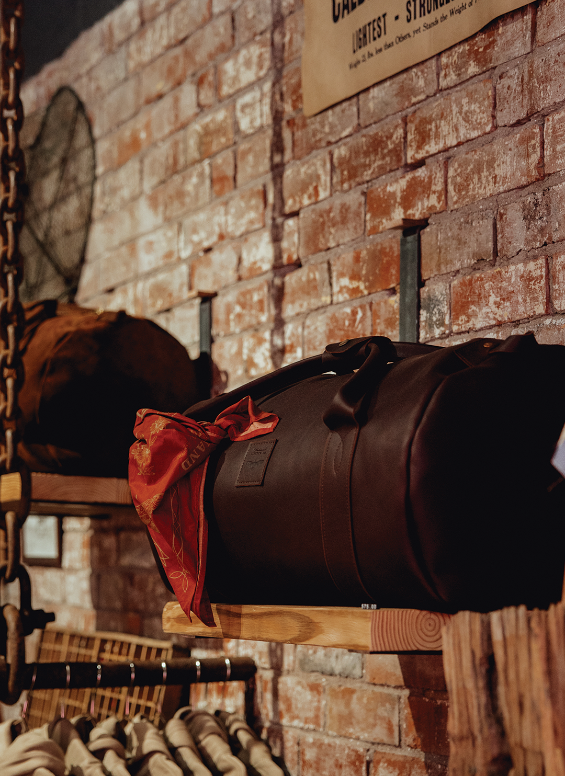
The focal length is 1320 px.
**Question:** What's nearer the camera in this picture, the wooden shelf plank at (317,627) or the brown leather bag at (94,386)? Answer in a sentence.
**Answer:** Of the wooden shelf plank at (317,627) and the brown leather bag at (94,386), nearest the camera position is the wooden shelf plank.

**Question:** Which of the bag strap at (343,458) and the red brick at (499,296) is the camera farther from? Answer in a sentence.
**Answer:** Comparing the red brick at (499,296) and the bag strap at (343,458), the more distant object is the red brick.

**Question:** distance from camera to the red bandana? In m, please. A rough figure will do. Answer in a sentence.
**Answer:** The red bandana lies at roughly 1.5 meters from the camera.

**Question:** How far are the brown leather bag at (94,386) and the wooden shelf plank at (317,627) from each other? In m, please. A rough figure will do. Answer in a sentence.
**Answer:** A string stretched from the brown leather bag at (94,386) to the wooden shelf plank at (317,627) would measure 0.7 meters.

